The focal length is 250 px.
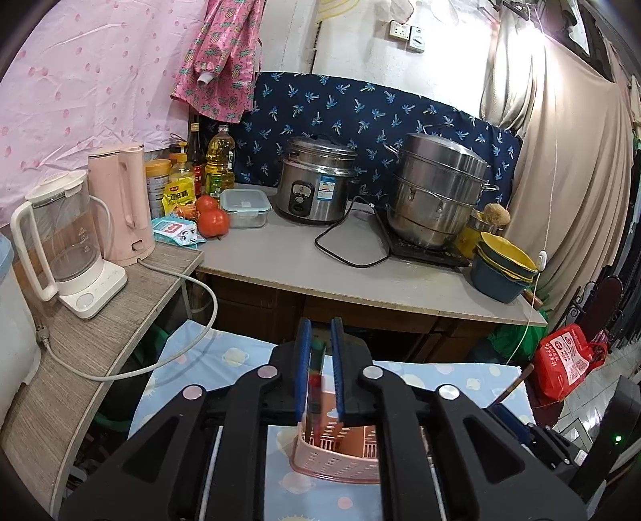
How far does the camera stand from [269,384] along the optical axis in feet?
0.227

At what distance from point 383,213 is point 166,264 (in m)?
0.742

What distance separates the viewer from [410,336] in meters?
0.838

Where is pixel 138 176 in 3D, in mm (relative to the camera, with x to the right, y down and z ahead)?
(-319, -146, 325)

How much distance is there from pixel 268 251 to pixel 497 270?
64.1 centimetres

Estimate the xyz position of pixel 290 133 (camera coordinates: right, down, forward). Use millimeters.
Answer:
(-123, -516, 909)

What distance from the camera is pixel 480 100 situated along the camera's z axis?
817mm

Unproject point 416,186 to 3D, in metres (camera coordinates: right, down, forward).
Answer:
(0.267, -0.206, 0.632)

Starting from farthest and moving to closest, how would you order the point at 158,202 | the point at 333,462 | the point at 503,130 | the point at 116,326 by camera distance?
the point at 503,130 → the point at 158,202 → the point at 116,326 → the point at 333,462

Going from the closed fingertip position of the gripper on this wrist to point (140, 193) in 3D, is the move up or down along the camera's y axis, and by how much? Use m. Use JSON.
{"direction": "up", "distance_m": 0.153}

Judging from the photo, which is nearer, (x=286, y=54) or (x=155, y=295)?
(x=155, y=295)

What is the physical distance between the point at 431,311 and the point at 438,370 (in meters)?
0.164

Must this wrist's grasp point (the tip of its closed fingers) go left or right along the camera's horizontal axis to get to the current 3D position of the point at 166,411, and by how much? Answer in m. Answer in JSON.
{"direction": "left", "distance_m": 0.043}

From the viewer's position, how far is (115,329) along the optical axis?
11.09 inches

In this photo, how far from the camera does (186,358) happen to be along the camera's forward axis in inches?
13.57

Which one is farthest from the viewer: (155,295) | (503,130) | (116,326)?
(503,130)

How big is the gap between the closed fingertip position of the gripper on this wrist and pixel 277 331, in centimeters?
70.3

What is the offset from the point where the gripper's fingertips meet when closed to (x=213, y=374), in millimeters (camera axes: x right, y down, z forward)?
(-172, 147, 207)

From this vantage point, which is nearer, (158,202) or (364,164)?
(158,202)

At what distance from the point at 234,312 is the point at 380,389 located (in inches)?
28.71

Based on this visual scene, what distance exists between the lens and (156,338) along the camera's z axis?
529 mm

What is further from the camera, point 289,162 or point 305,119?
point 305,119

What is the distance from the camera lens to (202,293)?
0.698 metres

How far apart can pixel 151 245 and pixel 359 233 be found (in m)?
0.632

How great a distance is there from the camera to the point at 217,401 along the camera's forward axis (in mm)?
64

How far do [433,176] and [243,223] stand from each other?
55.3 centimetres

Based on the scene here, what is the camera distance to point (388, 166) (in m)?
0.961
